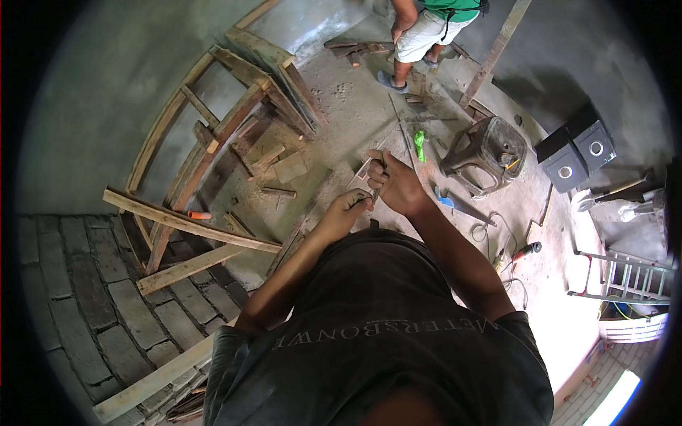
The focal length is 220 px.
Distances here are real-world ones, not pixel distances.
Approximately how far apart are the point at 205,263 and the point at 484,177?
1875 mm

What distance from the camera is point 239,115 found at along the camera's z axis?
73.6cm

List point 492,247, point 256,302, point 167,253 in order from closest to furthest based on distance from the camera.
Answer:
point 256,302 → point 167,253 → point 492,247

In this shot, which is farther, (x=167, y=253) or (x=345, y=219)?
(x=167, y=253)

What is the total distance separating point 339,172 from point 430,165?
1.983ft

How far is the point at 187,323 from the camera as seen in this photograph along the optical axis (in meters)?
0.82

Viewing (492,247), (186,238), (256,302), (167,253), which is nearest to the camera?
(256,302)

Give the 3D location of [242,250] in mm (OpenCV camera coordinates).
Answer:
(-761, 266, 1428)

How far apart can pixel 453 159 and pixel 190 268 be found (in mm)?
1690

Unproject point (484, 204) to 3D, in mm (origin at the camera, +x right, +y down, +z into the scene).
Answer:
(937, -65, 1289)

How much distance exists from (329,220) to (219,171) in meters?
1.48

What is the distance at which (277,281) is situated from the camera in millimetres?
386

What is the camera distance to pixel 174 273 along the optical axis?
89.9 centimetres

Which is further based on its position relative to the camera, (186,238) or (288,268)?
(186,238)

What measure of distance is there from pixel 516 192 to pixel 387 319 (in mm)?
1547

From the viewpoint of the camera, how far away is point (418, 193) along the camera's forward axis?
1.236ft

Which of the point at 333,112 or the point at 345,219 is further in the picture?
the point at 333,112

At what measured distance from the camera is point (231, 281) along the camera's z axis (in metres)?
1.38

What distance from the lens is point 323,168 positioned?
1423 mm

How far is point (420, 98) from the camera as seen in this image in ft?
4.28

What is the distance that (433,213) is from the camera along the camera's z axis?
1.230ft

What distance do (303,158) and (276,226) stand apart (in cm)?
50.5

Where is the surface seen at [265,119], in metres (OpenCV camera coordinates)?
(-0.629, -0.711, 1.465)
